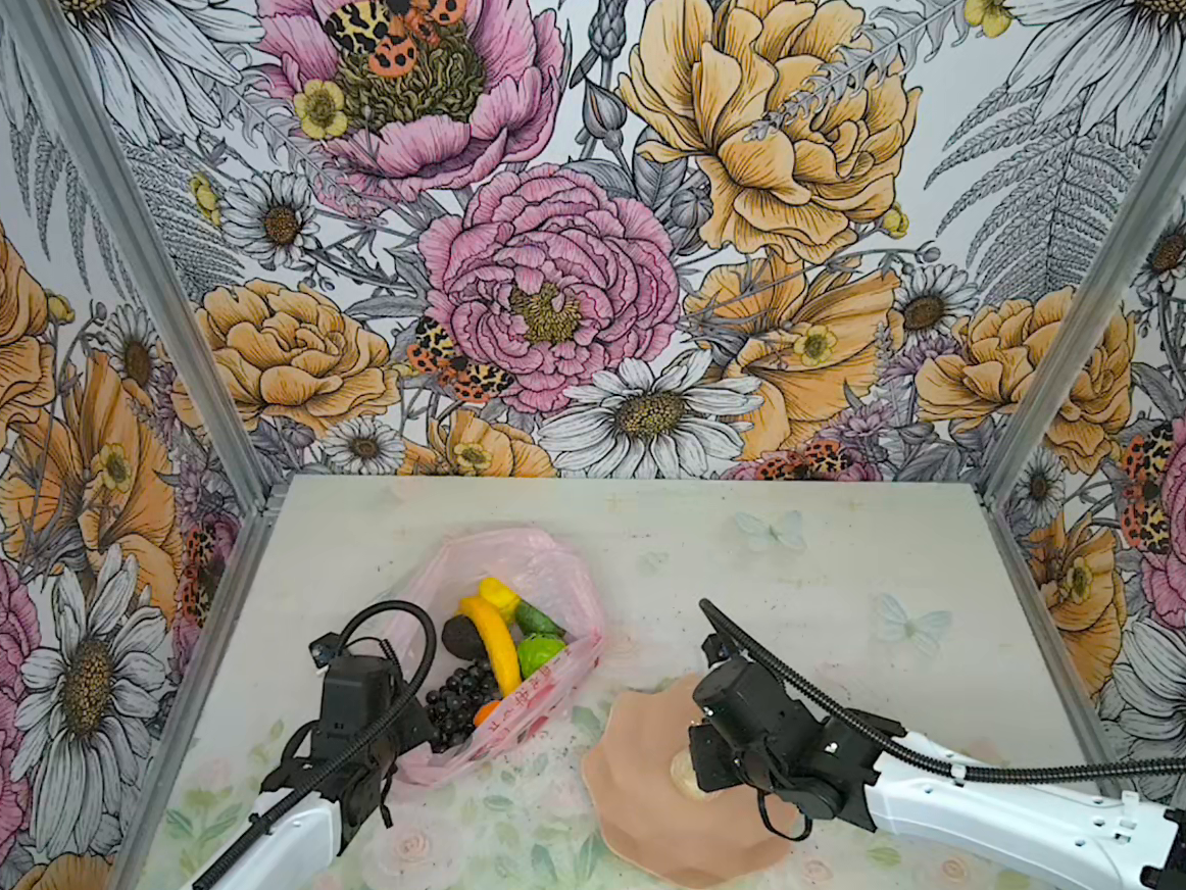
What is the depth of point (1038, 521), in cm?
117.0
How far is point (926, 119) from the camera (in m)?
0.857
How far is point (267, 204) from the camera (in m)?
0.928
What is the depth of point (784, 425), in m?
1.180
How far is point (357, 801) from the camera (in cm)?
63.6
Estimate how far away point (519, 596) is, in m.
1.010
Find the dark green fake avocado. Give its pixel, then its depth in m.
(532, 621), 1.009 m
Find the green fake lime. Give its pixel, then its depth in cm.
(537, 651), 96.1 cm
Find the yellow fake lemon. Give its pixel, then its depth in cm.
(492, 589), 103.6 cm
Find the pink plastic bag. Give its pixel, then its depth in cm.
(515, 616), 103.3 cm
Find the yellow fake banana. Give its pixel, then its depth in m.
(497, 633), 0.987 m
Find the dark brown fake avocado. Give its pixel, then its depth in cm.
(459, 635), 99.5 cm
